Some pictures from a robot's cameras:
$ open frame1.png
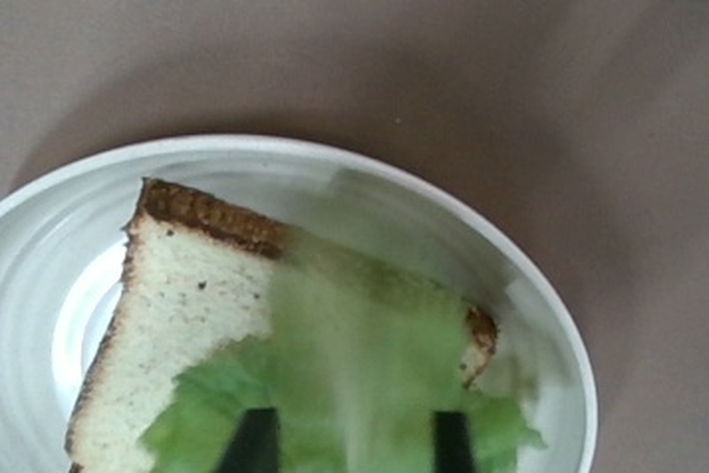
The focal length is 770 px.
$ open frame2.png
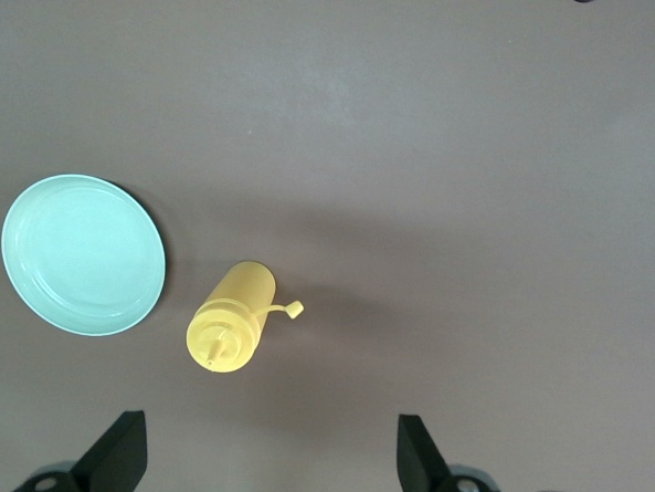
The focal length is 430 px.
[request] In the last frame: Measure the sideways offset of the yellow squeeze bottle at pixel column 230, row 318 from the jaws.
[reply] Roughly 5.1 centimetres to the left.
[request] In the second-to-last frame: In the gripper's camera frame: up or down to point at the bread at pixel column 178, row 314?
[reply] Up from the camera's view.
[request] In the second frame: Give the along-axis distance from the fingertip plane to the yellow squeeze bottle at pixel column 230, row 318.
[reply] The yellow squeeze bottle at pixel column 230, row 318: 20.9 centimetres.
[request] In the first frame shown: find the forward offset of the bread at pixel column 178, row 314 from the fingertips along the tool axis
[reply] 5.1 centimetres from the fingertips.
